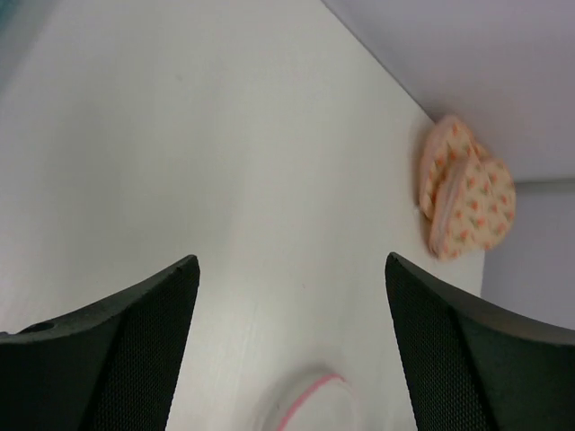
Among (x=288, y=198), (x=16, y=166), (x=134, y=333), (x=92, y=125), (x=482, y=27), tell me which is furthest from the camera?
(x=482, y=27)

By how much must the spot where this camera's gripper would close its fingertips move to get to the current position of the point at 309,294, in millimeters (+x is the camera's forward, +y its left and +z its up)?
(279, -22, -75)

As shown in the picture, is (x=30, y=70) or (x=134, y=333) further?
(x=30, y=70)

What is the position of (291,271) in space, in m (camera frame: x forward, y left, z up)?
(0.409, 0.001, -0.063)

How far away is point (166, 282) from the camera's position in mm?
112

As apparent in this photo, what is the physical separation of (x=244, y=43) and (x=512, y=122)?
510 mm

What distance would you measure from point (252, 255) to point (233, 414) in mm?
161

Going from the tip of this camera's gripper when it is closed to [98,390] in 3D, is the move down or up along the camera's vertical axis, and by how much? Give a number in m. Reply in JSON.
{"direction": "down", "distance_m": 0.018}

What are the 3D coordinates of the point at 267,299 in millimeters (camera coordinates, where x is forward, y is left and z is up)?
(385, 27, -90)

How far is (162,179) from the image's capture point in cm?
30.8

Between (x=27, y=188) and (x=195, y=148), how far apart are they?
13.5 cm

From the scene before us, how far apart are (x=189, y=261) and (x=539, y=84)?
1.967 ft

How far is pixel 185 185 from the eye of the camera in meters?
0.322

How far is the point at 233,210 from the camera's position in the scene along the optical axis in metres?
0.356

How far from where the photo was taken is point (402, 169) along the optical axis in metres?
0.575

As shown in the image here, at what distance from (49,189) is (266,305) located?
22.9cm

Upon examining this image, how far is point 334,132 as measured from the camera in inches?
18.21

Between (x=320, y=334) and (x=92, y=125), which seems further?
(x=320, y=334)

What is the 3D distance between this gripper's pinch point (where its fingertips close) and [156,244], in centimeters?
19.3

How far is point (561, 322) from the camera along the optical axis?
72.3 centimetres

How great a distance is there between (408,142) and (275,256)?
13.23 inches

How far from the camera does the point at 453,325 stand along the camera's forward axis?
0.277ft

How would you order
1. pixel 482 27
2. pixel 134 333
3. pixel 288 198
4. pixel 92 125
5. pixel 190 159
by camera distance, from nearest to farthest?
1. pixel 134 333
2. pixel 92 125
3. pixel 190 159
4. pixel 288 198
5. pixel 482 27

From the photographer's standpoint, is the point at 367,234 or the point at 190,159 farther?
the point at 367,234

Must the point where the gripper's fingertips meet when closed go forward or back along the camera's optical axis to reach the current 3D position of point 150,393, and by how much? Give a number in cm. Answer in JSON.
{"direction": "back", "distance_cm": 4.9}

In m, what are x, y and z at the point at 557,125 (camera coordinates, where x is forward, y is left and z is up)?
(0.599, -0.456, 0.158)

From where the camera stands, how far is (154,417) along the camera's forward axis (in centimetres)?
10.2
